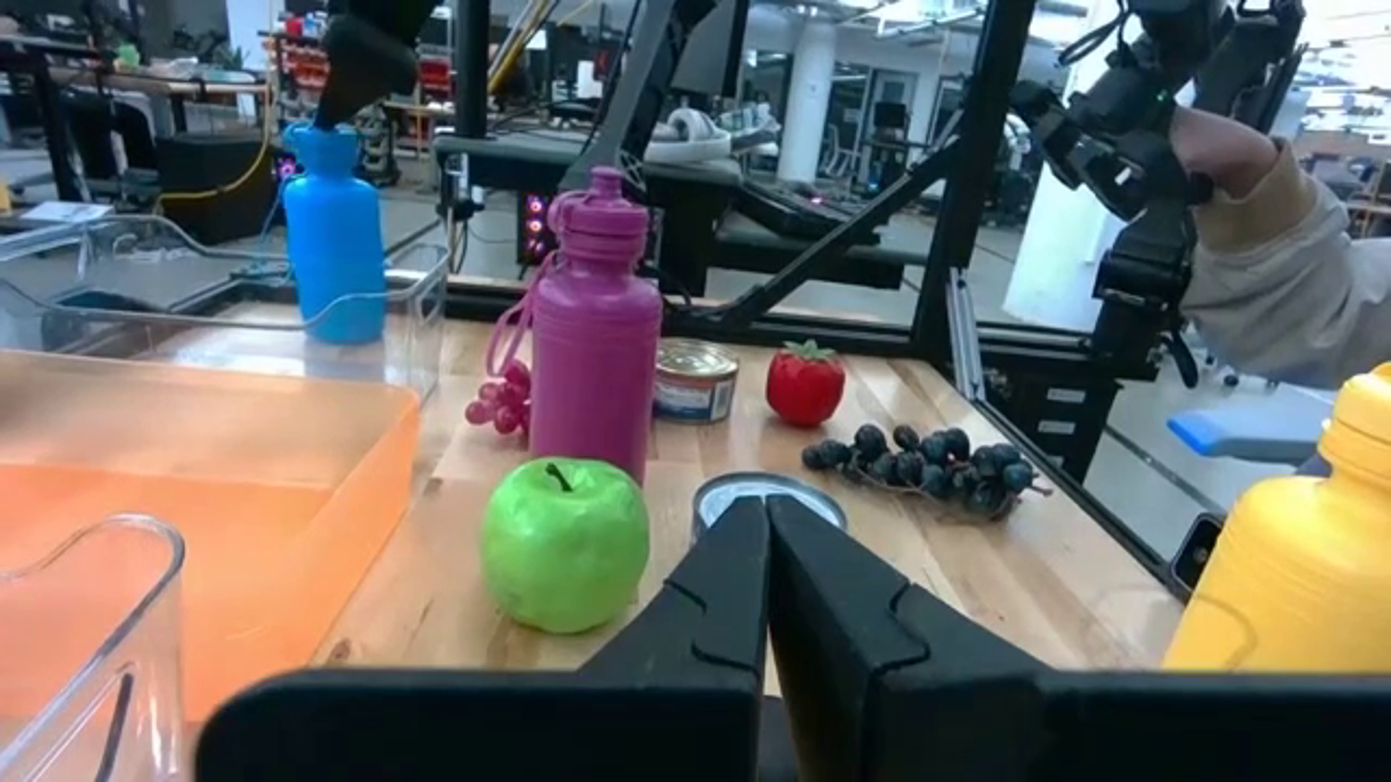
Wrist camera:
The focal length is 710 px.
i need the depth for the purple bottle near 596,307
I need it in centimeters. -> 38.2 cm
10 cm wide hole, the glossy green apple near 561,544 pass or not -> yes
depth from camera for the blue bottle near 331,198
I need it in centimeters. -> 51.4 cm
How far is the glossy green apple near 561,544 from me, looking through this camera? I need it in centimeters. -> 29.8 cm
